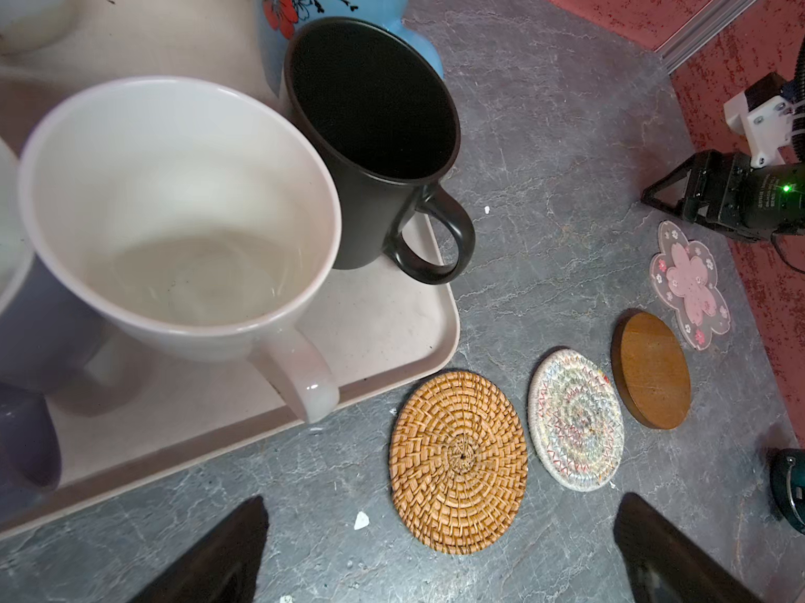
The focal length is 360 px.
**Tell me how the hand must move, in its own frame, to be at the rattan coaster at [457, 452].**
Right by 13 mm / down by 97 mm / forward by 112 mm

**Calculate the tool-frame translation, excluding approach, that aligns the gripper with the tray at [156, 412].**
Left by 136 mm / down by 29 mm

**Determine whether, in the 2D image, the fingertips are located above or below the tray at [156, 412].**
Below

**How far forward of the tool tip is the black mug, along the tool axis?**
Roughly 172 mm

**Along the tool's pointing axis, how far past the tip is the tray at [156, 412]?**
Roughly 73 mm

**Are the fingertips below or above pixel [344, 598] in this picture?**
Above

